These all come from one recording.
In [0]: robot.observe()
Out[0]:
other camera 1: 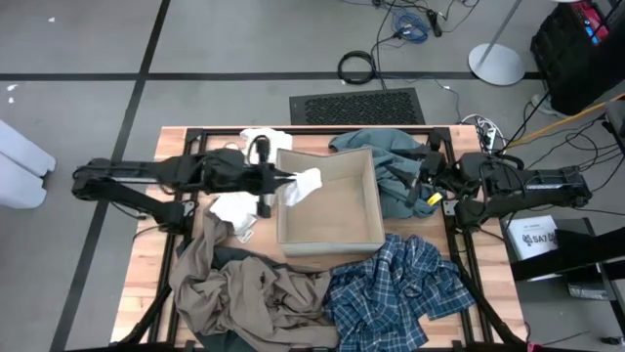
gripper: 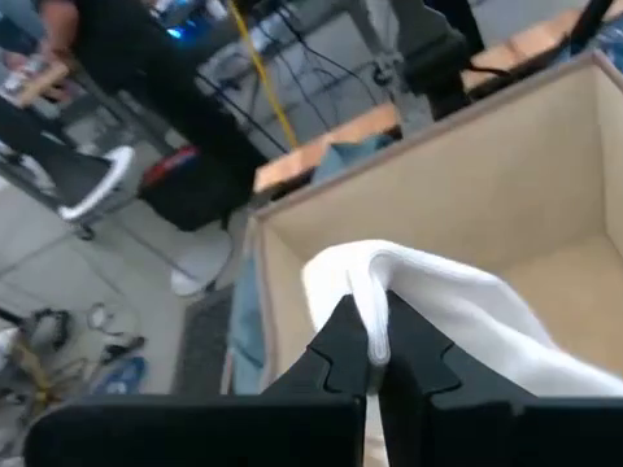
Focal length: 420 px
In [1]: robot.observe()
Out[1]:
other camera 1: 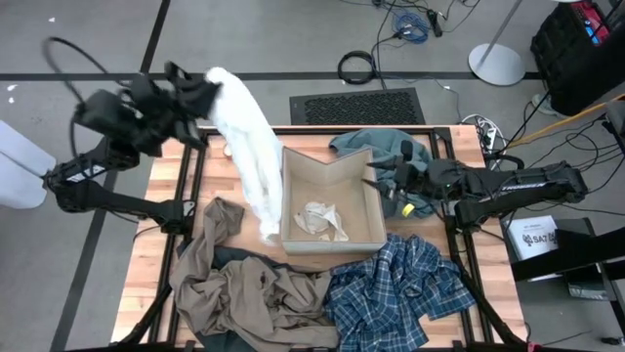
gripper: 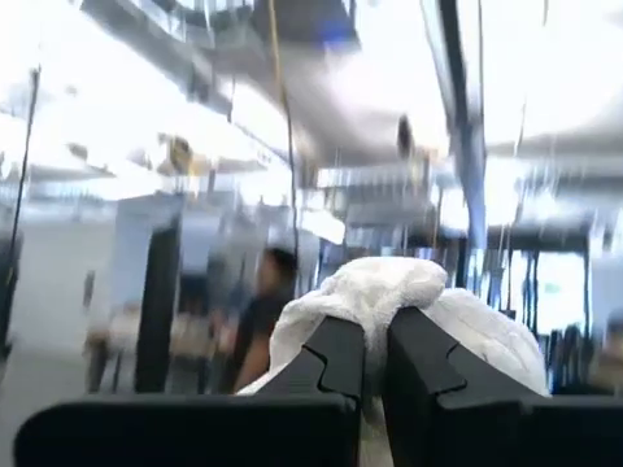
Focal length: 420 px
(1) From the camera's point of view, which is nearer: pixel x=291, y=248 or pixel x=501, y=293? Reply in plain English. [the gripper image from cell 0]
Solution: Out of pixel x=291, y=248 and pixel x=501, y=293, closest to the camera is pixel x=501, y=293.
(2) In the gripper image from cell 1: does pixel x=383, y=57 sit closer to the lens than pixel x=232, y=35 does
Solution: No.
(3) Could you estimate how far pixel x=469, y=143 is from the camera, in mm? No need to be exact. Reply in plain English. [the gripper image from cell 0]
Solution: The estimated depth of pixel x=469, y=143 from the camera is 333mm.
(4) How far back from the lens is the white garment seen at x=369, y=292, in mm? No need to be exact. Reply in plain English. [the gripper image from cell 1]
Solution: The estimated depth of the white garment seen at x=369, y=292 from the camera is 97mm.
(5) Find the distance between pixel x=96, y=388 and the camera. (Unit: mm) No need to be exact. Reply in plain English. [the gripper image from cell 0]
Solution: Pixel x=96, y=388 appears at a camera distance of 2132mm.
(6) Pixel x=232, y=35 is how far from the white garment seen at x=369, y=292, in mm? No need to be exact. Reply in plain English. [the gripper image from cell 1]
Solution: Between the white garment seen at x=369, y=292 and pixel x=232, y=35, the distance is 2467mm.
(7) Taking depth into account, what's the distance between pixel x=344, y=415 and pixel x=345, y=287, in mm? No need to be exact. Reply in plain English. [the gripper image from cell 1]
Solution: Pixel x=344, y=415 and pixel x=345, y=287 are 64mm apart.
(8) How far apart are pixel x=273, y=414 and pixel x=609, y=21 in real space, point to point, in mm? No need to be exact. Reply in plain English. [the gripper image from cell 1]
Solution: Going straight from pixel x=273, y=414 to pixel x=609, y=21 covers 3007mm.
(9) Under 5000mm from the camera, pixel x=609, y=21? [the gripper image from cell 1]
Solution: Yes.
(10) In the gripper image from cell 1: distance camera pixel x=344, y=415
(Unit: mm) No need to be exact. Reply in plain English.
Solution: The distance from the camera to pixel x=344, y=415 is 34mm.
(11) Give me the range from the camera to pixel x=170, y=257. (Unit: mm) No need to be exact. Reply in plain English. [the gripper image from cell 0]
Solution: The depth at pixel x=170, y=257 is 2524mm.
